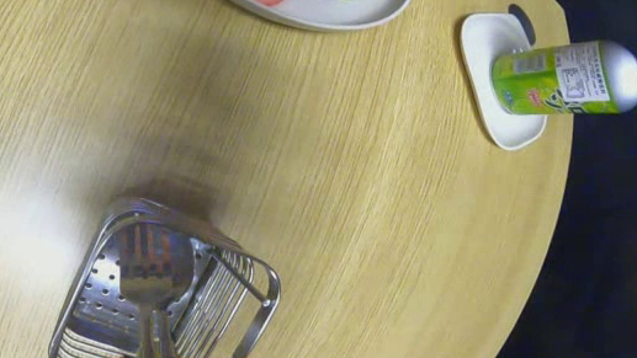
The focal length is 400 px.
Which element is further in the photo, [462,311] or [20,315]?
[462,311]

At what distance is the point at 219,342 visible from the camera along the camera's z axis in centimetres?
24.5

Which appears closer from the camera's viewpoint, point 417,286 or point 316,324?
point 316,324

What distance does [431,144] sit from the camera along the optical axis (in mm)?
315

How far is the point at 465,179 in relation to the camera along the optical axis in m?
0.337

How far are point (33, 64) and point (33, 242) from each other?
0.125 meters

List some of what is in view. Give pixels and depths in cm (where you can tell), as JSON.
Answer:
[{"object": "spoon", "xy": [154, 268]}, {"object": "wire cutlery holder", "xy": [215, 321]}, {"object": "table", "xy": [42, 85], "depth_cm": 18.6}]

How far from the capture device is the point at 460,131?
331mm

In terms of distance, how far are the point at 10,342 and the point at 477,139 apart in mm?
404

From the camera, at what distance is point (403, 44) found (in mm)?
301

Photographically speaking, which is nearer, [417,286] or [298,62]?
[298,62]

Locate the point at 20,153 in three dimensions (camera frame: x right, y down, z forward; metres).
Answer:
(-0.165, -0.020, 0.182)

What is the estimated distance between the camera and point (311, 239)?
0.270 metres

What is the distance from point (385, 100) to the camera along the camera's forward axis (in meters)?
0.292

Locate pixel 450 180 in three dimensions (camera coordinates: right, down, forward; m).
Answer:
(0.113, 0.000, 0.328)

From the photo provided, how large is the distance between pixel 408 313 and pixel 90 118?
293 millimetres

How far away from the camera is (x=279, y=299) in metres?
0.262

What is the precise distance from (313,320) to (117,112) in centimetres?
20.9
